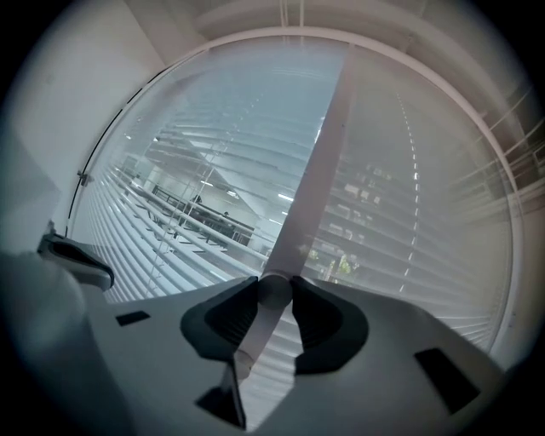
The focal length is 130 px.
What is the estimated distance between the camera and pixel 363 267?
5.12 inches

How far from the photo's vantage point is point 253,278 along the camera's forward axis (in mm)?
98

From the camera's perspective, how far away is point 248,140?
0.192m

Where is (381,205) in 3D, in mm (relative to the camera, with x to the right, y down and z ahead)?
(146, -14, 143)

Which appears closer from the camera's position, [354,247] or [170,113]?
[354,247]

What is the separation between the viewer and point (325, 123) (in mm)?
144

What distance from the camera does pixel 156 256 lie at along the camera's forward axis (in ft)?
0.517

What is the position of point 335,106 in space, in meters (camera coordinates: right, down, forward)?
(0.097, -0.169, 0.152)

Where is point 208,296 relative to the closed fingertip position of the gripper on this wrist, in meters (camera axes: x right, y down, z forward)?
(-0.031, -0.006, -0.044)

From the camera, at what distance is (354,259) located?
0.133 metres

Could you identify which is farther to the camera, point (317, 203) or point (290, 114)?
point (290, 114)

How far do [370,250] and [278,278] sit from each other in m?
0.120

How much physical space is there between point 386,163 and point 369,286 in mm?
182

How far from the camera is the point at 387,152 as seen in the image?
0.516 ft

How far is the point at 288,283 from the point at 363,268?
10.0cm

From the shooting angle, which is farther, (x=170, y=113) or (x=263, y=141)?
(x=170, y=113)

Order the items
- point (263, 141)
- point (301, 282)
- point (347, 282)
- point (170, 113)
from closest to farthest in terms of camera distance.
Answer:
point (301, 282) → point (347, 282) → point (263, 141) → point (170, 113)

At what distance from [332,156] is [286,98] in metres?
0.187

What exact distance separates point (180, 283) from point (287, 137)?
0.265 metres

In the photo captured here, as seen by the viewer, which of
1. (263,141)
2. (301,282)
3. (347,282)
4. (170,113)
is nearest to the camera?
(301,282)

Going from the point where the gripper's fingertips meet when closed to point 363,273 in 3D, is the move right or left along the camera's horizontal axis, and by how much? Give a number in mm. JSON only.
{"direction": "right", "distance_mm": 115}

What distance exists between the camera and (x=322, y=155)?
0.132 metres

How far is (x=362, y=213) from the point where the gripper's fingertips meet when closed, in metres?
0.136

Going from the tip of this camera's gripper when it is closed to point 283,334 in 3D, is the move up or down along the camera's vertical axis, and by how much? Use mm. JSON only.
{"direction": "down", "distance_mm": 68}

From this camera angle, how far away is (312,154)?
0.436 ft

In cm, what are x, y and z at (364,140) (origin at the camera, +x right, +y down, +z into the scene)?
(14.1, -11.7, 16.0)

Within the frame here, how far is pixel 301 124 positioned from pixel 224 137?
13.8 centimetres
